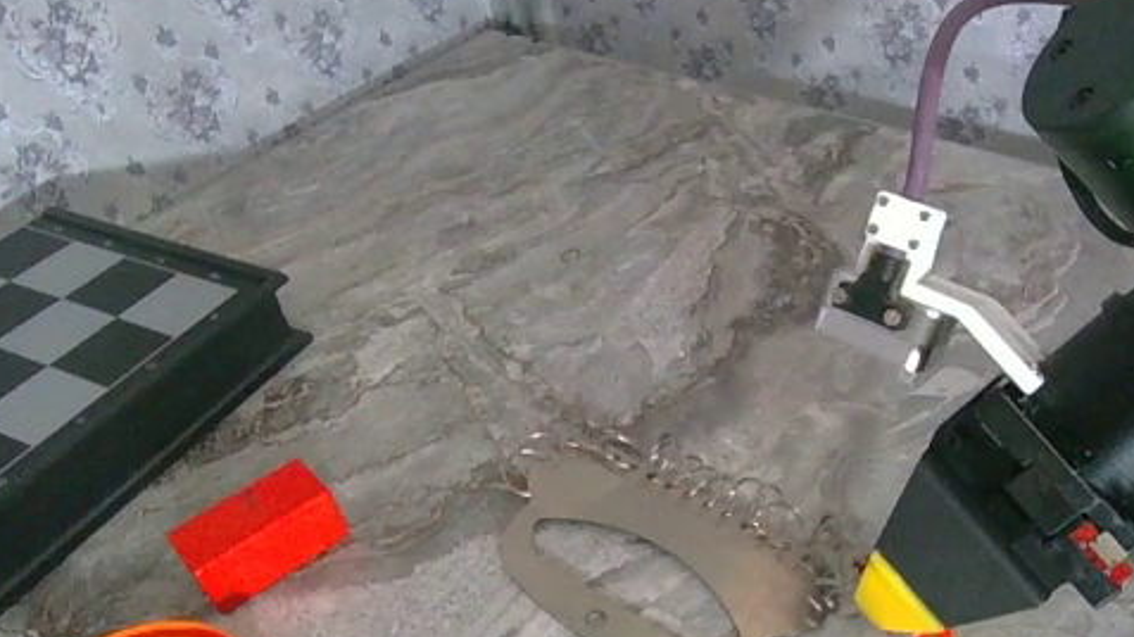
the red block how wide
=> approximately 0.039 metres
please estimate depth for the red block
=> approximately 0.378 metres
